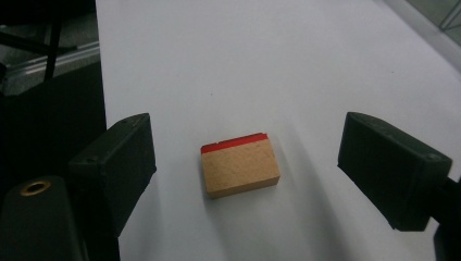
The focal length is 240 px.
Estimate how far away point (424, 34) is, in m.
0.159
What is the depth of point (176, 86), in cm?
15.7
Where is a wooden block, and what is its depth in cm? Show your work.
Position in the image: (240, 165)
Endpoints: (202, 173), (276, 157)
Span in pixels = √((276 − 202)² + (173 − 157)²) = 76 px
Physical span ≈ 3.6 cm
Distance = focal length × physical span ÷ span in pixels = 240 × 3.6 ÷ 76 = 11.4 cm
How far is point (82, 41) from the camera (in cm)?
123.0
